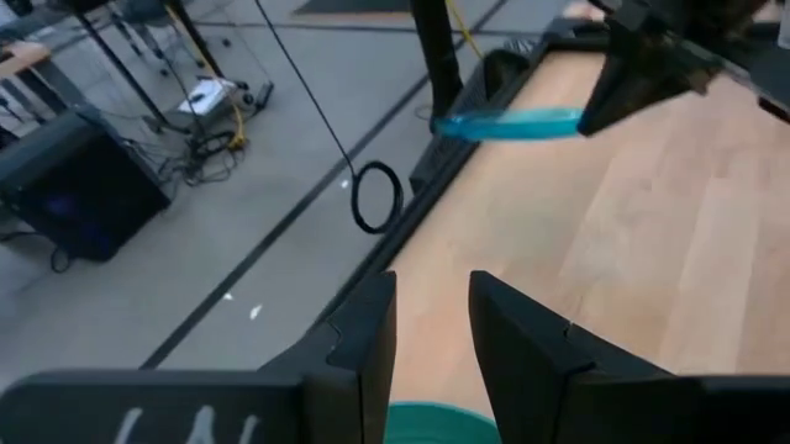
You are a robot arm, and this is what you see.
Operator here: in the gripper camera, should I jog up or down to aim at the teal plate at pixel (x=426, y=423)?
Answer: down
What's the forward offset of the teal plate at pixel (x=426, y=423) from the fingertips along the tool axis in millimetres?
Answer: 124
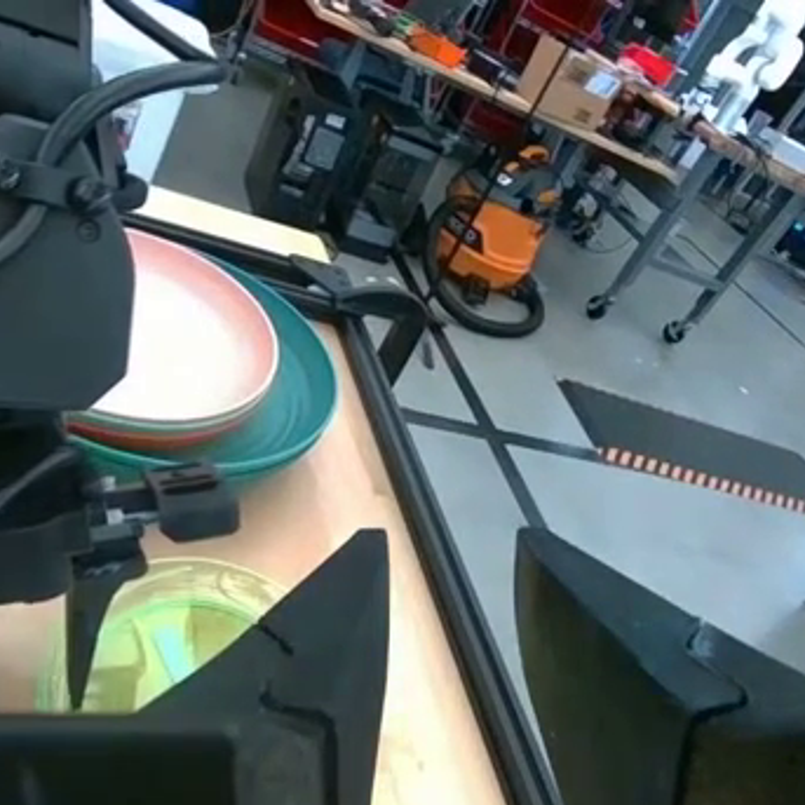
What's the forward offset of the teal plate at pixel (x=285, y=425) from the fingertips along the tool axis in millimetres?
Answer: 376
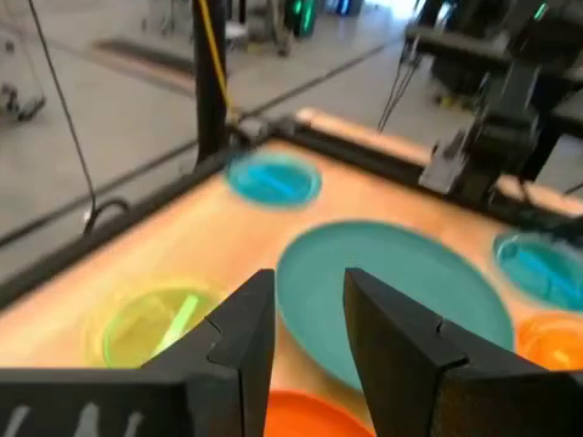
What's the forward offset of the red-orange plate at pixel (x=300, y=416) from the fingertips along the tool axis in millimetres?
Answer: 154
